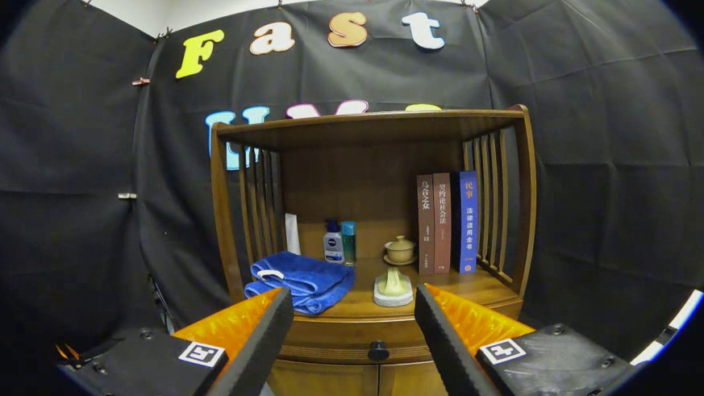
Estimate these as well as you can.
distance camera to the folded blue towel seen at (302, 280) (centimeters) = 47.1
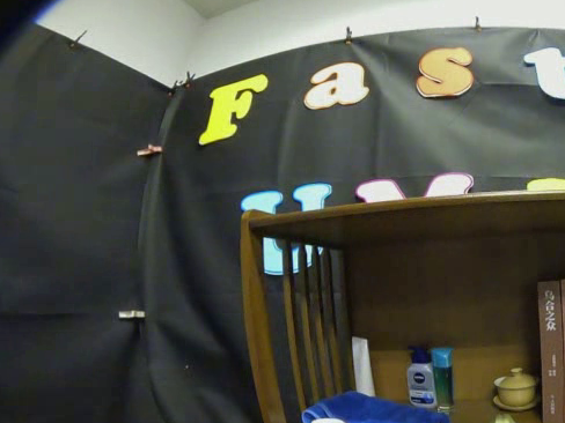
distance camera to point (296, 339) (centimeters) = 54.5
